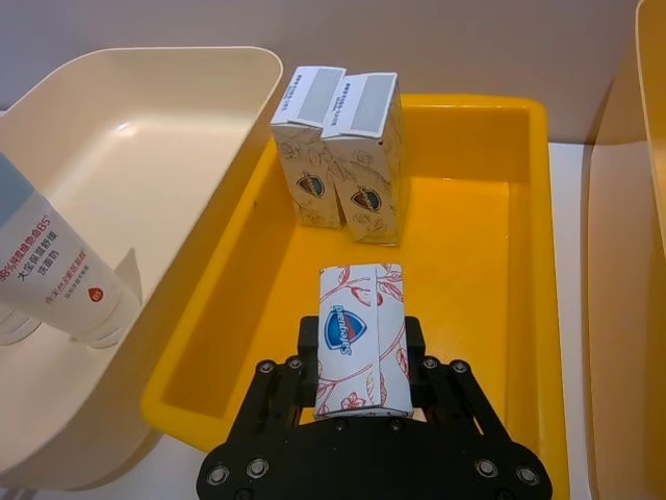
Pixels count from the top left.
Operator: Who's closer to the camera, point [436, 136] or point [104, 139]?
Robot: point [436, 136]
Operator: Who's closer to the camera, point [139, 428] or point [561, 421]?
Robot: point [561, 421]
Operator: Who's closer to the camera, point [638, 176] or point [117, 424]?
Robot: point [638, 176]
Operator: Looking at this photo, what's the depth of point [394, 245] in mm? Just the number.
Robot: 294
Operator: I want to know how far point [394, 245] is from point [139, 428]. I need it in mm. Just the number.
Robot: 197
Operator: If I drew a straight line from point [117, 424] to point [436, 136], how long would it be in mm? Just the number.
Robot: 269
